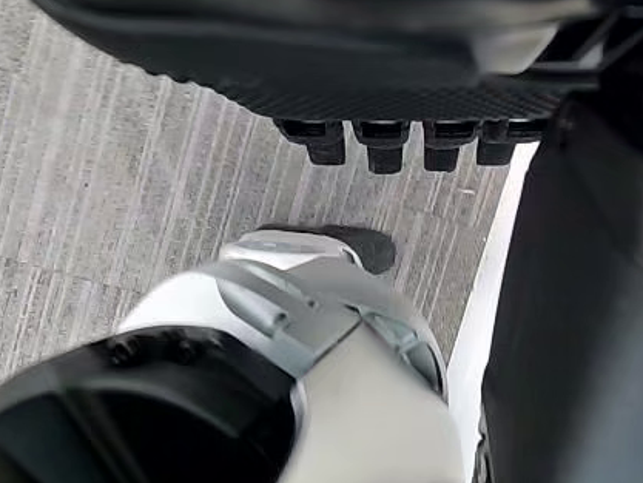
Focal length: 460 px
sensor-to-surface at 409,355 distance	7 in
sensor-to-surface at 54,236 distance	26 in
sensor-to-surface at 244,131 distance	25 in
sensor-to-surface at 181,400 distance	3 in
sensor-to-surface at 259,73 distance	3 in
